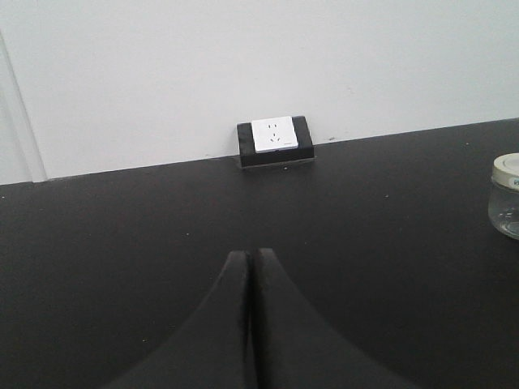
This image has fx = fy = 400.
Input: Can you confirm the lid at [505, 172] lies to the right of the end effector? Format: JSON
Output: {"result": true}
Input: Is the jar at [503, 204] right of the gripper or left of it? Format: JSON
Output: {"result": "right"}
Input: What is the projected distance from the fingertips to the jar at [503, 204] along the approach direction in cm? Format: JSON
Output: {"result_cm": 28.4}
